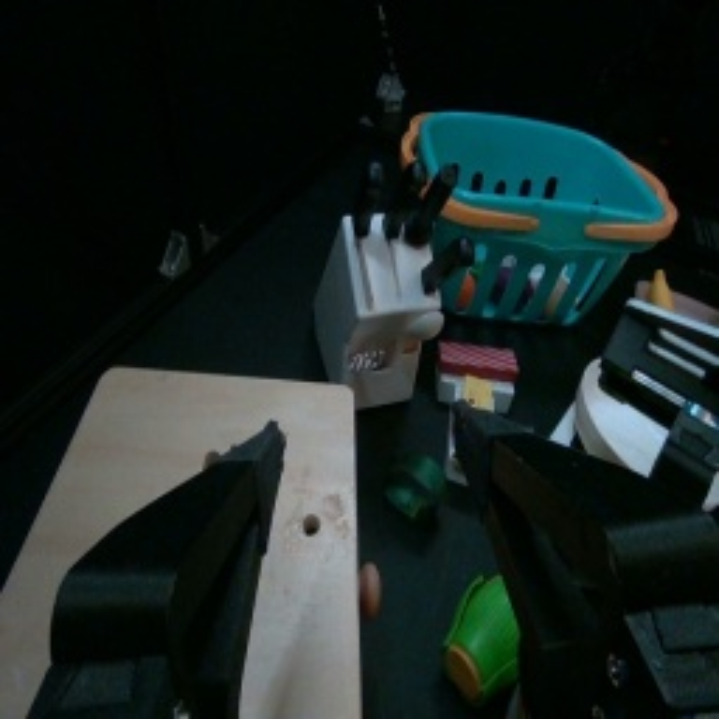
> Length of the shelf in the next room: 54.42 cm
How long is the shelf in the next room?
54.42 cm
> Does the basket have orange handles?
Yes, it does.
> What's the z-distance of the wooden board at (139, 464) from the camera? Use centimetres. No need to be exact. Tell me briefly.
Looks like 21 centimetres.
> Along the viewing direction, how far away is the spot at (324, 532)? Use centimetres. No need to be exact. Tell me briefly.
Around 20 centimetres.
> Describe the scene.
A dark surface holds a pale wooden board, a white block with black-handled knives and a teal basket with orange handles. Between the black gripper fingers are several small items, including green ones and a red and white one. More white and black items sit at the right edge.
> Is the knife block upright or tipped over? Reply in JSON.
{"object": "knife block", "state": "upright"}
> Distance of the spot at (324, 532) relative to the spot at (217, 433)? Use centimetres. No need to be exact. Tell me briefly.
approx 7 centimetres
